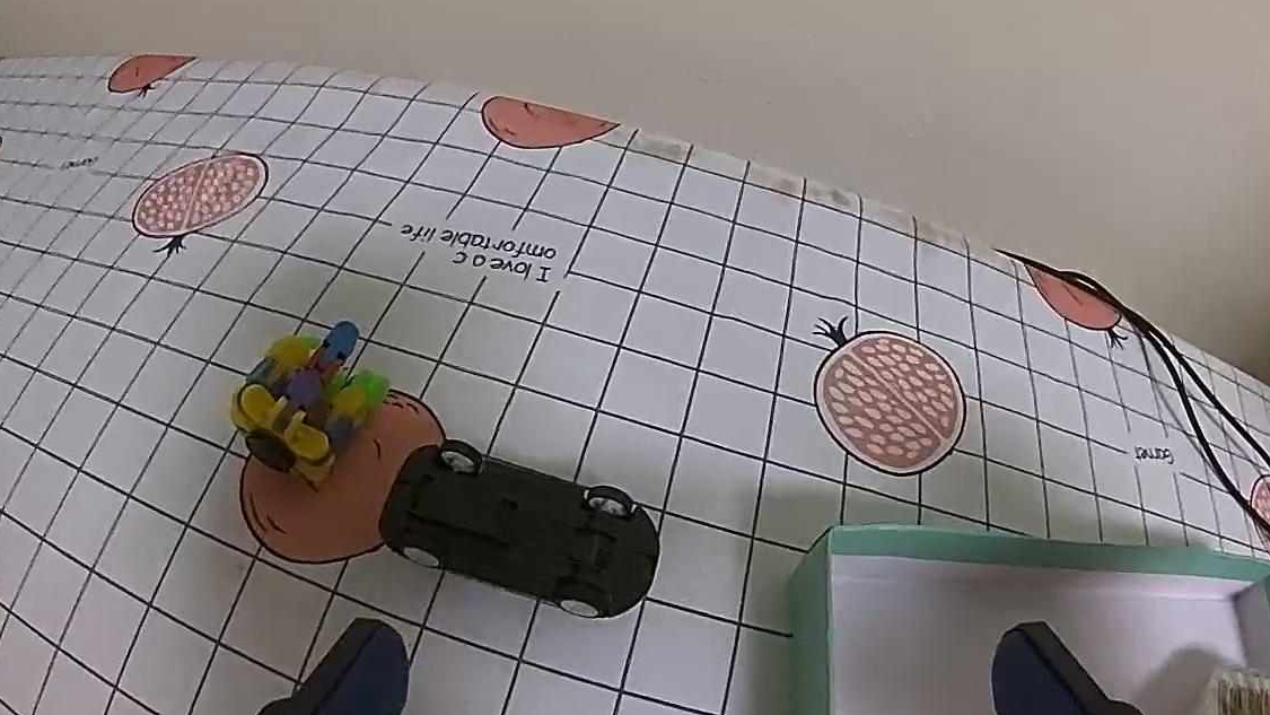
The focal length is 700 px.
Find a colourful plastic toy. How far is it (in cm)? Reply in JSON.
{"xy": [294, 409], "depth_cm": 16.7}
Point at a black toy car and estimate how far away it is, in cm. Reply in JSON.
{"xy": [526, 531], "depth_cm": 17.4}
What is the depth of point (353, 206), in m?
0.258
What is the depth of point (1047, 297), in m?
0.317
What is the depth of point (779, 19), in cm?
29.2
